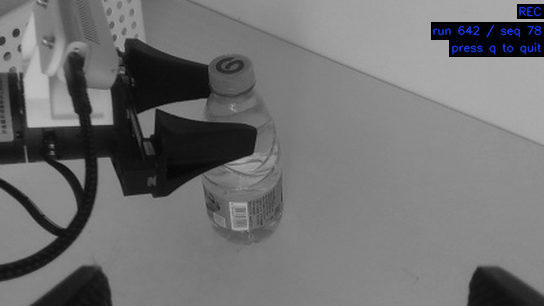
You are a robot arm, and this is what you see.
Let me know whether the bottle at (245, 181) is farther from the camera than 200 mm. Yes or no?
Yes.
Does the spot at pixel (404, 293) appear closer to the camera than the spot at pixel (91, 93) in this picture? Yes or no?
No.
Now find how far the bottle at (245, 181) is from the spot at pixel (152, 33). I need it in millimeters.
385 mm.
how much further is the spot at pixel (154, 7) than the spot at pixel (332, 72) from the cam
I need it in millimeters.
129 mm.
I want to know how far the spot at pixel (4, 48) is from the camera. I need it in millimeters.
504 mm.
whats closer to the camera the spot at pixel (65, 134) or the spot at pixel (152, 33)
The spot at pixel (65, 134).
